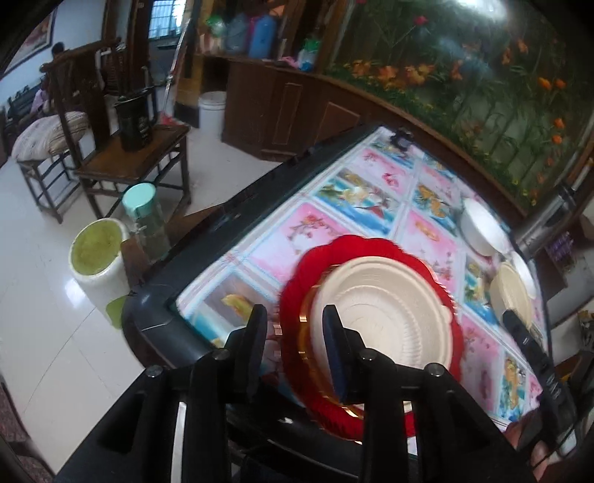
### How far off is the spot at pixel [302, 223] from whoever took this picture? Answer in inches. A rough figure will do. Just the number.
11

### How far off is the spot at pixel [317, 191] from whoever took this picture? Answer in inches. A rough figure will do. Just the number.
13

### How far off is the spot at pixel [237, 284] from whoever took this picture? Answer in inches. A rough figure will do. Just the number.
8

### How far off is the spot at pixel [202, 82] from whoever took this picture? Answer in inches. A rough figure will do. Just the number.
56

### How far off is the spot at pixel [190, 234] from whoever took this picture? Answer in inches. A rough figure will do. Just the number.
10

